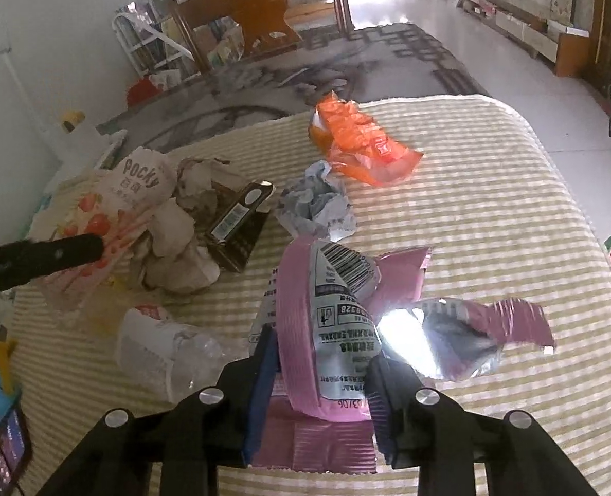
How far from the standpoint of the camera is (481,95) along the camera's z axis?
32.1cm

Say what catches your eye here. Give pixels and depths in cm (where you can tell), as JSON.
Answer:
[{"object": "pink foil wrapper", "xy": [327, 310], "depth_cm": 11.4}, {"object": "Pocky bag", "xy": [111, 217], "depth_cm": 21.8}, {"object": "dark wrapper", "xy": [239, 222], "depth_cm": 23.9}, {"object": "clear plastic bottle", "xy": [162, 351]}, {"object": "orange bag", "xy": [358, 145], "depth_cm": 23.6}]

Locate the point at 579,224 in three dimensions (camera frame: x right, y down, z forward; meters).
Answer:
(0.235, -0.023, 0.197)

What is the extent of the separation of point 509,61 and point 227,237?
2587 mm

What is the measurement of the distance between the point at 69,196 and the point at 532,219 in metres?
0.64

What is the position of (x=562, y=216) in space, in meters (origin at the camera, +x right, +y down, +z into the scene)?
(0.222, -0.030, 0.206)

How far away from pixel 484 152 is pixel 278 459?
30.8cm

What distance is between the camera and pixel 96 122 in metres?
0.76

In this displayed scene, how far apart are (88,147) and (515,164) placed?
67.0 centimetres

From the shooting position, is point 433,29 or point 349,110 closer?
point 349,110

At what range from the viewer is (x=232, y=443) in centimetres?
6.4

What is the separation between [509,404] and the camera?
0.489ft

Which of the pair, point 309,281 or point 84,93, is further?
point 84,93

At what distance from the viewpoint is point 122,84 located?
86.8cm

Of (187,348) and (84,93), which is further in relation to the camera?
(84,93)

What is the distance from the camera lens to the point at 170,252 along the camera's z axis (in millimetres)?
235

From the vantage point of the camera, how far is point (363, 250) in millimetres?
245

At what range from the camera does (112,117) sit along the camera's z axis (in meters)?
0.83
